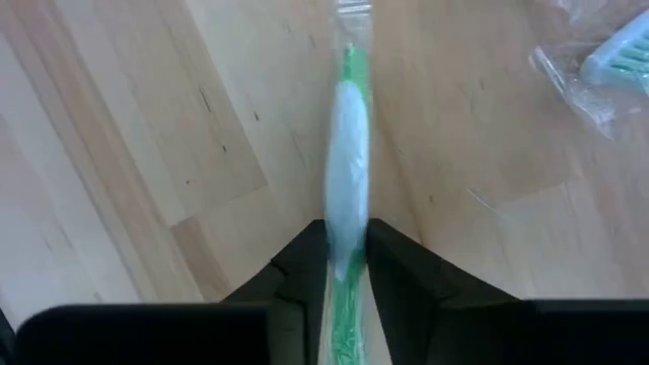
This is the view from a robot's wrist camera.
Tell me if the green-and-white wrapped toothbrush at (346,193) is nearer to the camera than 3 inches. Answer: no
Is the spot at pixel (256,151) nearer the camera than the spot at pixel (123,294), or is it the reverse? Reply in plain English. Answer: The spot at pixel (256,151) is nearer.
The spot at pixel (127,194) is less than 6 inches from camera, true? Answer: yes
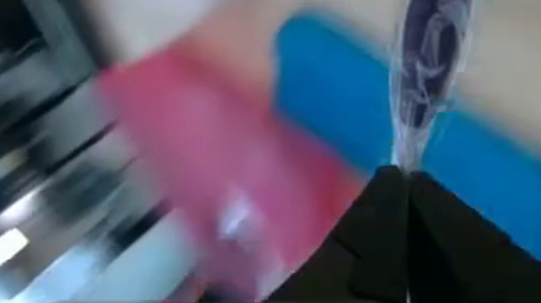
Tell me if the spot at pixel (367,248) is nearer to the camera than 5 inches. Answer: yes
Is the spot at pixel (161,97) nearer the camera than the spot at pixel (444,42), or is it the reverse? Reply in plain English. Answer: The spot at pixel (444,42) is nearer.
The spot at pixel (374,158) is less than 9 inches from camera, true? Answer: no
